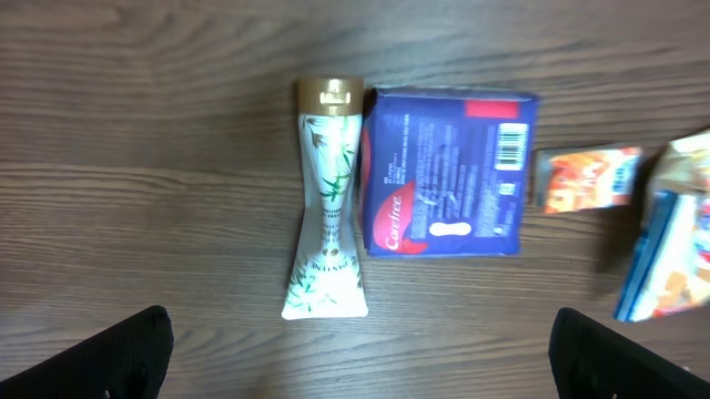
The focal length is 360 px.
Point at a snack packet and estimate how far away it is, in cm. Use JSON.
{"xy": [667, 288], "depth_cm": 28.8}
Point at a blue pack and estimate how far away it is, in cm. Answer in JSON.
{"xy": [447, 136], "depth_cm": 24.7}
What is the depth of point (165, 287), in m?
0.336
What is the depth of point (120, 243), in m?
0.321
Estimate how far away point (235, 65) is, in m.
0.281
